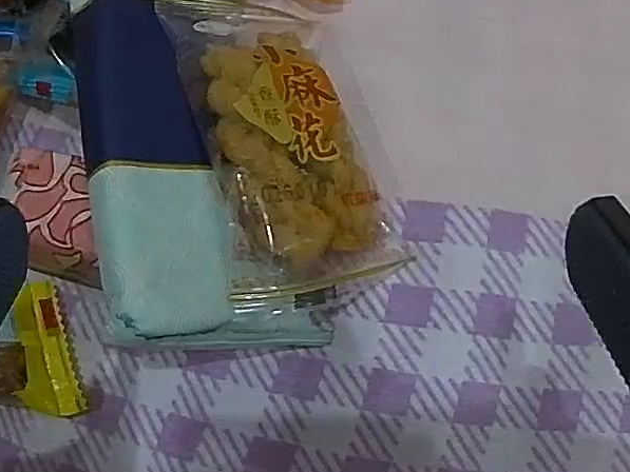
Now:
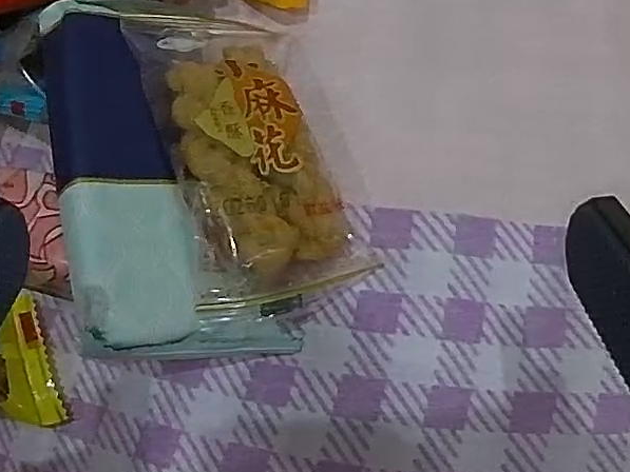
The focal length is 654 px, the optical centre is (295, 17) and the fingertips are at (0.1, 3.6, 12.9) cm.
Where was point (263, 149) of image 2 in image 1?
[301, 136]
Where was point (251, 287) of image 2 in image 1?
[286, 276]
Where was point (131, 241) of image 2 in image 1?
[162, 228]
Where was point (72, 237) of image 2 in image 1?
[101, 222]
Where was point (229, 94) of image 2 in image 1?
[267, 79]
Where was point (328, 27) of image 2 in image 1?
[361, 17]
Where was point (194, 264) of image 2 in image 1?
[228, 253]
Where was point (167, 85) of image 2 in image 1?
[202, 69]
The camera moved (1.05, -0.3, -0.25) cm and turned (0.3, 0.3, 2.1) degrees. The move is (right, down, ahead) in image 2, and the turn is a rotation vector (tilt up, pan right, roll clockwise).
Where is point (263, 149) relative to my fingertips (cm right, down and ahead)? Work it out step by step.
Match in image 1: (301, 136)
Lens distortion: small
With the camera's turn undone = (301, 136) rotated by (-0.3, -0.3, -2.1) degrees = (302, 139)
Disparity in x = 302 - 263 = 39 px
Pixels from centre = 302 - 295 = 7 px
Depth = (focal length * move right - pixels from centre * move ahead) / disparity = (654 * 1.05 - 7 * (-0.25)) / 39 = (686.7 - (-1.75)) / 39 = 688.45 / 39 = 17.7 cm
Right of the camera = (x - centre x) * depth / focal length = (263 - 295) * 17.7 / 654 = -0.9 cm
Down from the camera = (y - centre y) * depth / focal length = (149 - 17) * 17.7 / 654 = 3.6 cm
Offset = (right, down, depth) - fingertips = (-0.9, 3.6, 17.7) - (0.1, 3.6, 12.9) = (-1.0, 0.0, 4.8) cm
Is that point where the fingertips would close? no
